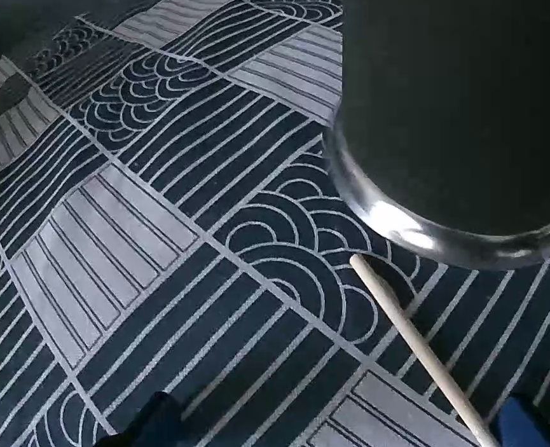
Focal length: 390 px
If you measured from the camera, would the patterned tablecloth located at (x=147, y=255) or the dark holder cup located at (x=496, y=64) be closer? dark holder cup
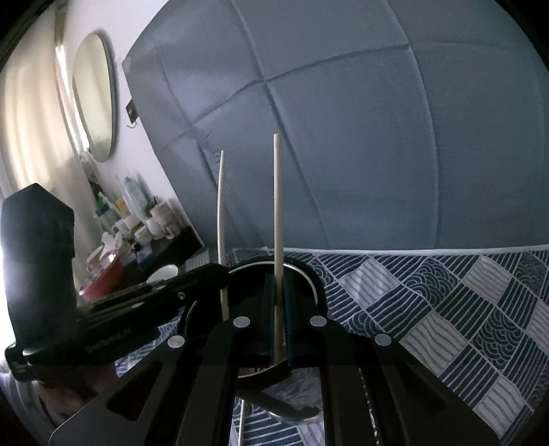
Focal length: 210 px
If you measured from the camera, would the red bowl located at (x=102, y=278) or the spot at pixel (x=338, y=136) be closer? spot at pixel (x=338, y=136)
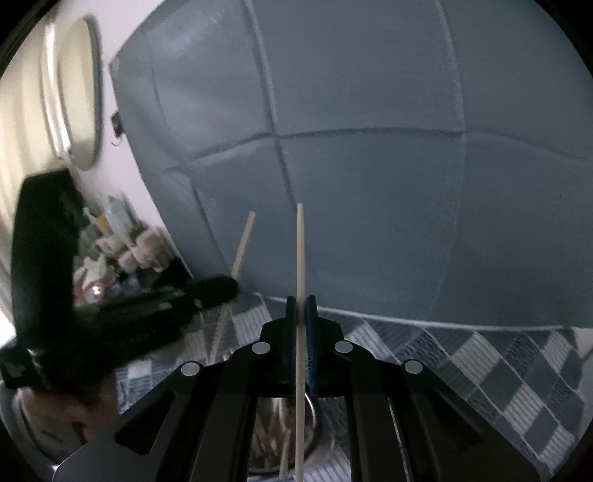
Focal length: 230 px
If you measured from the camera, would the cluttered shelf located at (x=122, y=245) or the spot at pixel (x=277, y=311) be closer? spot at pixel (x=277, y=311)
